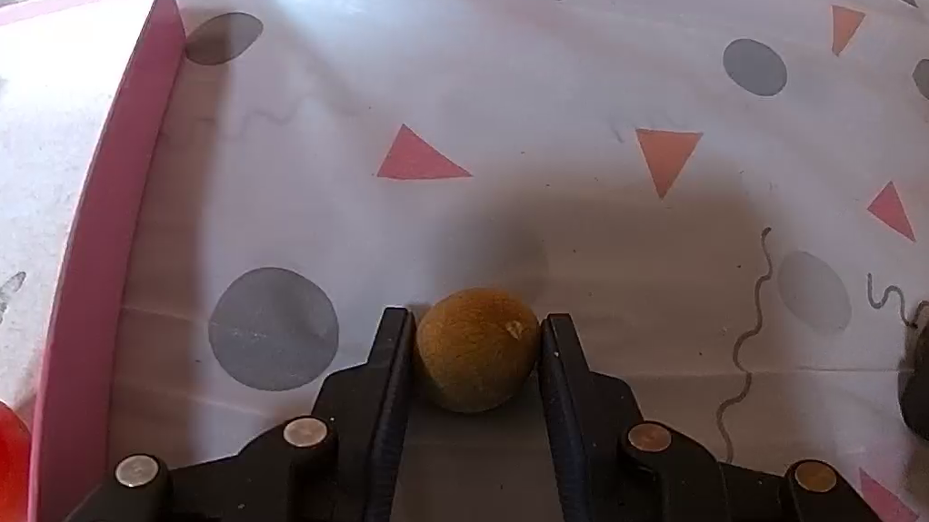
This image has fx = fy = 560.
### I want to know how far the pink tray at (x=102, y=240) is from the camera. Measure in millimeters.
It's roughly 101mm from the lens.

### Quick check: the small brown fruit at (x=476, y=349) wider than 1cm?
Yes.

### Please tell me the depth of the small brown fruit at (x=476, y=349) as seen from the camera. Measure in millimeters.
Roughly 102mm from the viewpoint.

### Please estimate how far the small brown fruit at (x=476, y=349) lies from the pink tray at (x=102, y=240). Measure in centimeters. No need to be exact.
Straight line: 8cm.

